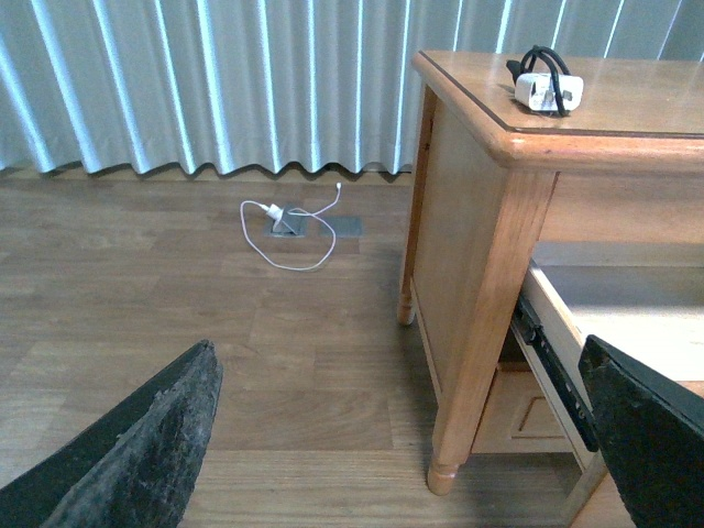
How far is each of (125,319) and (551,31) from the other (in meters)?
1.353

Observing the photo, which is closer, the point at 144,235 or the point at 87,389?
the point at 87,389

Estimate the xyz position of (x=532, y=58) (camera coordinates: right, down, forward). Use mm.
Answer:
(152, -178, 366)

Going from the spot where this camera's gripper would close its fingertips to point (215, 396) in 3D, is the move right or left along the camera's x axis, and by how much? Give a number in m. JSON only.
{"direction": "left", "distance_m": 0.040}

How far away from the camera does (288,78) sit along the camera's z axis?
138.2 centimetres

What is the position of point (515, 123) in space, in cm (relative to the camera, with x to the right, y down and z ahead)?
(11.6, -10.4, 31.0)

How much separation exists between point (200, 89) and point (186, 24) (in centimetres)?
18.2

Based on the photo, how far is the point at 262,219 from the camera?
51.16 inches

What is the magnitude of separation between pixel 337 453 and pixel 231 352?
300mm

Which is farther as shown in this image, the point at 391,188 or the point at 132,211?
the point at 391,188

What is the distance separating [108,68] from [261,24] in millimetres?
478

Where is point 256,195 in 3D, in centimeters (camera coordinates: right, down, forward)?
(-31.2, -24.8, 144.0)

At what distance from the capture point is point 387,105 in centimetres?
144.9

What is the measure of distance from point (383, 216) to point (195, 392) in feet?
4.207

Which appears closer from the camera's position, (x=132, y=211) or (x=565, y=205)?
(x=565, y=205)

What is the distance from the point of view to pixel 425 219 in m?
0.705

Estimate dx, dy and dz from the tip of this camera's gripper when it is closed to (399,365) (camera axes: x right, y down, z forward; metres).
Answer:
(0.081, 0.157, 0.725)

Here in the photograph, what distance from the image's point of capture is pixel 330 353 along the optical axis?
848mm

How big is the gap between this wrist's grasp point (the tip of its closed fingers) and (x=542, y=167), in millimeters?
262

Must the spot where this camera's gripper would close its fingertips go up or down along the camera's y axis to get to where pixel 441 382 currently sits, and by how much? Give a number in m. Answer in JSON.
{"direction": "down", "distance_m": 0.128}

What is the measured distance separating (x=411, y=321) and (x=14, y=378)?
746 mm

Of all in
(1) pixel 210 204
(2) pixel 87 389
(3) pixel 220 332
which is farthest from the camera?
(1) pixel 210 204

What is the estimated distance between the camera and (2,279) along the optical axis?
3.296ft

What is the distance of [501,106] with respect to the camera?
354mm

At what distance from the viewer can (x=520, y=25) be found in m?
1.250

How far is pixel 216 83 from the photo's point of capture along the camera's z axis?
135.8 cm

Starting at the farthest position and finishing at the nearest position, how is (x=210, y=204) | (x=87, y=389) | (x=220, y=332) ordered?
1. (x=210, y=204)
2. (x=220, y=332)
3. (x=87, y=389)
